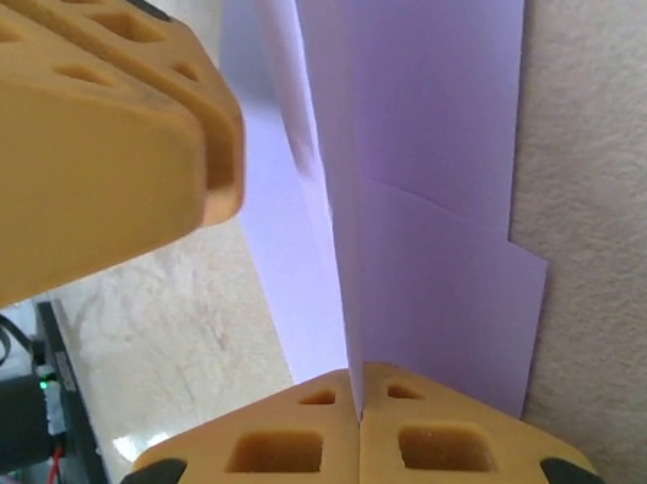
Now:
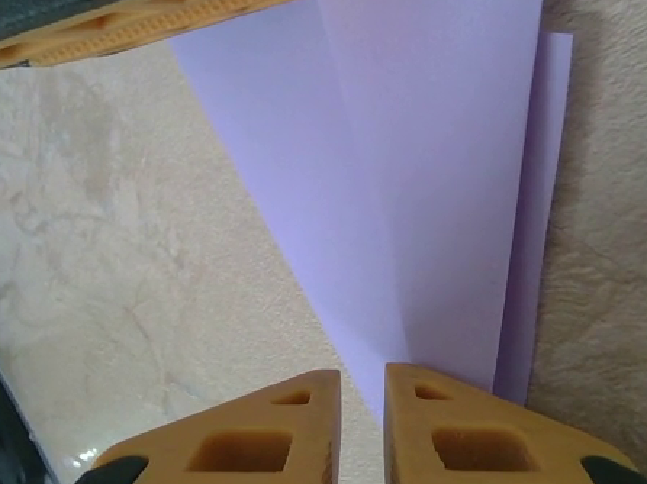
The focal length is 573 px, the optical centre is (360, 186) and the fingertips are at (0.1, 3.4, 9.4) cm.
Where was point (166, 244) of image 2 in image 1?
[212, 324]
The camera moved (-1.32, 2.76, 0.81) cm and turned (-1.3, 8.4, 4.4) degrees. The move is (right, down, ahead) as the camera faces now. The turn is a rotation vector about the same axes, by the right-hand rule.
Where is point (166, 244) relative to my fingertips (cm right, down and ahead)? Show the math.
Match in image 1: (212, 324)
Lens distortion: small
With the camera's turn undone = (212, 324) rotated by (1.3, -8.4, -4.4) degrees = (131, 331)
Shift in y = 331 - 244 = 87 px
Pixels from centre = 331 - 186 = 145 px
Depth = (focal length * move down - pixels from centre * move ahead) / shift = (573 * 2.76 - 145 * 0.81) / 87 = (1581.48 - 117.45) / 87 = 1464.03 / 87 = 16.8 cm
Right of the camera = (x - centre x) * depth / focal length = (166 - 360) * 16.8 / 573 = -5.7 cm
Down from the camera = (y - centre y) * depth / focal length = (244 - 186) * 16.8 / 573 = 1.7 cm
Offset = (right, down, depth) - fingertips = (-5.7, 1.7, 16.8) - (0.1, 3.4, 9.4) = (-5.8, -1.7, 7.4) cm
Would the fingertips close on that exact spot? no
